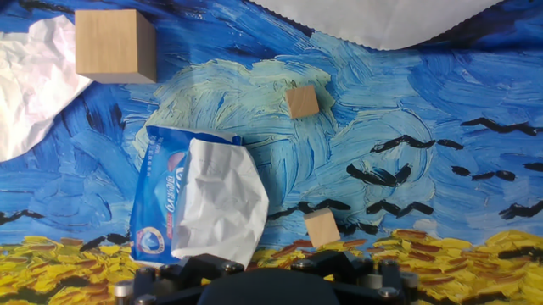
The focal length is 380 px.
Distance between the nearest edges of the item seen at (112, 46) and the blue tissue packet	4.9 cm
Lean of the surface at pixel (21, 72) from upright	88°
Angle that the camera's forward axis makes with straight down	1°
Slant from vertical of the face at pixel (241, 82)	90°
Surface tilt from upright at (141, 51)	4°
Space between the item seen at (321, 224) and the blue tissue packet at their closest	10.0 cm
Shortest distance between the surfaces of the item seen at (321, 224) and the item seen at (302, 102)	10.0 cm
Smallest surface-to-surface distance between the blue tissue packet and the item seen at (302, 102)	5.6 cm
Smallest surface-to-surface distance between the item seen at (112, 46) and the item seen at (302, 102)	13.8 cm
